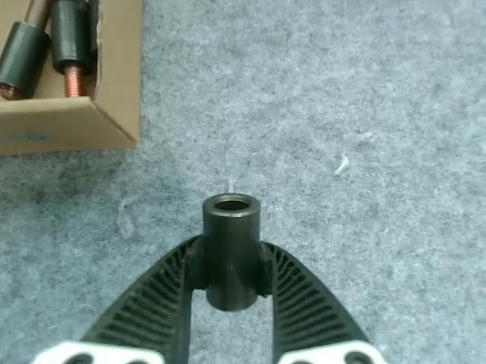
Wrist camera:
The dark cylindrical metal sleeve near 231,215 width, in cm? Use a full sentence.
Width-wise, the dark cylindrical metal sleeve near 231,215 comes in at 1.8 cm.

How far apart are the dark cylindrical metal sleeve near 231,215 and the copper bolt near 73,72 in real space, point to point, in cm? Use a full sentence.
A straight line from the dark cylindrical metal sleeve near 231,215 to the copper bolt near 73,72 would be 12.7 cm long.

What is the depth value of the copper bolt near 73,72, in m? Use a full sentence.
The estimated depth of the copper bolt near 73,72 from the camera is 0.173 m.

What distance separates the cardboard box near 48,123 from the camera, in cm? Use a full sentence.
In camera coordinates, the cardboard box near 48,123 has a depth of 14.1 cm.

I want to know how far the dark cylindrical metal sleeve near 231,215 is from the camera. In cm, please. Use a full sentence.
Looking through the camera, the dark cylindrical metal sleeve near 231,215 is about 10.4 cm away.

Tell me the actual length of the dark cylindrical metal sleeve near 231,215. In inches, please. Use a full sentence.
Along its longest axis, the dark cylindrical metal sleeve near 231,215 measures 1.5 in.

